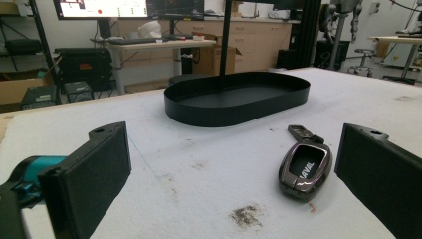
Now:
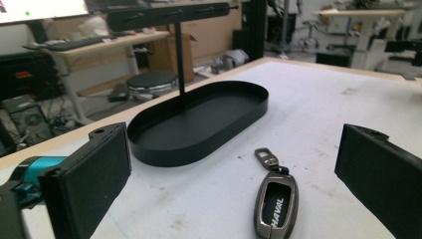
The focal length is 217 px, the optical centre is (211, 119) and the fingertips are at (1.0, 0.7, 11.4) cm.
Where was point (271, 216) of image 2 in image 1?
[298, 172]
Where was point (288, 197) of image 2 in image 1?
[319, 162]
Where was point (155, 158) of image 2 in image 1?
[187, 115]
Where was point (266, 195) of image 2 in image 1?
[295, 155]
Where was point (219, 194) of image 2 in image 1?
[245, 152]
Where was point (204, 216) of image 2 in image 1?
[227, 165]
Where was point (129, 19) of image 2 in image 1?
out of view
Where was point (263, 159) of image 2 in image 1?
[296, 132]
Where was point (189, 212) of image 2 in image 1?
[212, 160]
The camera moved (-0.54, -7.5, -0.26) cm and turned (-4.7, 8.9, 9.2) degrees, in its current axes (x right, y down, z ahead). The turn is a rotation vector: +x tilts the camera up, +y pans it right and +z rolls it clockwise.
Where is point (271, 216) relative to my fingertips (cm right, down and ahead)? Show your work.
Same point in image 1: (298, 172)
Lens distortion: small
Without the rotation = (298, 172) rotated by (4.7, -8.9, -9.2) degrees = (265, 140)
Shift in y = 140 − 216 = -76 px
Pixels from centre = 140 − 119 = 21 px
Depth = (focal length × move down − pixels from centre × move ahead) / shift = (217 × (-7.5) − 21 × (-0.26)) / (-76) = (-1627.5 − (-5.46)) / (-76) = -1622.04 / (-76) = 21.3 cm
Right of the camera = (x − centre x) × depth / focal length = (271 − 211) × 21.3 / 217 = 5.9 cm
Down from the camera = (y − centre y) × depth / focal length = (216 − 119) × 21.3 / 217 = 9.5 cm
Offset = (right, down, depth) − fingertips = (5.9, 9.5, 21.3) − (1.0, 0.7, 11.4) = (4.9, 8.8, 9.9) cm
Would closing now pinch that exact spot? no
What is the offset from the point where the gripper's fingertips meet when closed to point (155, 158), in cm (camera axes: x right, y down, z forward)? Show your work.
Same point in image 1: (187, 115)
Lens distortion: small
Without the rotation = (187, 115) rotated by (4.7, -8.9, -9.2) degrees = (150, 104)
Shift in y = 104 − 158 = -54 px
Pixels from centre = 104 − 119 = -15 px
Depth = (focal length × move down − pixels from centre × move ahead) / shift = (217 × (-7.5) − (-15) × (-0.26)) / (-54) = (-1627.5 − 3.9) / (-54) = -1631.4 / (-54) = 30.2 cm
Right of the camera = (x − centre x) × depth / focal length = (155 − 211) × 30.2 / 217 = -7.8 cm
Down from the camera = (y − centre y) × depth / focal length = (158 − 119) × 30.2 / 217 = 5.4 cm
Offset = (right, down, depth) − fingertips = (-7.8, 5.4, 30.2) − (1.0, 0.7, 11.4) = (-8.8, 4.7, 18.8) cm
Would closing now pinch that exact spot? no
